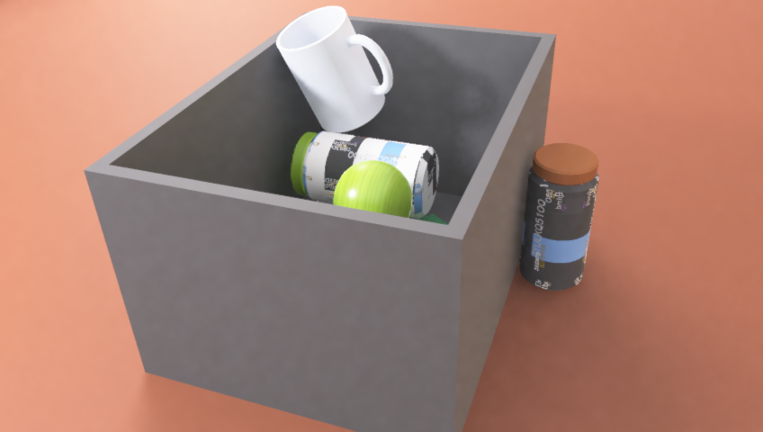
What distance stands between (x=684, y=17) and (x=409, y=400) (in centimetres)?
121.9

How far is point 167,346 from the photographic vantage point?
2.066 feet

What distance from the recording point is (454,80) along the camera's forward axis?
819 mm

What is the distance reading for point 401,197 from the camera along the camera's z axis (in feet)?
2.176

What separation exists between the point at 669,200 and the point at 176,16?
113.9 centimetres

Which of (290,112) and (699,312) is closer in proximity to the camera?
(699,312)

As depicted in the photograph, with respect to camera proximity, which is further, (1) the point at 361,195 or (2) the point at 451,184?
(2) the point at 451,184

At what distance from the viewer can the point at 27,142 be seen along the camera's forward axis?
1.069 m

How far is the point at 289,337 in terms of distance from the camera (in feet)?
1.850

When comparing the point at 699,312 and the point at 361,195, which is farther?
the point at 699,312

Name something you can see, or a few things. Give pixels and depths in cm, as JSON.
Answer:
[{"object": "mug", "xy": [335, 68], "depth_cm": 74.1}]

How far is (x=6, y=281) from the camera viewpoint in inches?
30.98

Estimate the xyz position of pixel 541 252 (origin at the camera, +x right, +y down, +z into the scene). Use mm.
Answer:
(163, 37, 718)

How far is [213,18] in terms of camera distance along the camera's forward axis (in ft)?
5.054

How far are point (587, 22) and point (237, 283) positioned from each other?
1135mm

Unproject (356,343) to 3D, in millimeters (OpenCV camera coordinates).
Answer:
(-19, 98, 540)

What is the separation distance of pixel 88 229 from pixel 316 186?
0.308m

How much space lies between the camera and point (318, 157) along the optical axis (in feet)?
2.520
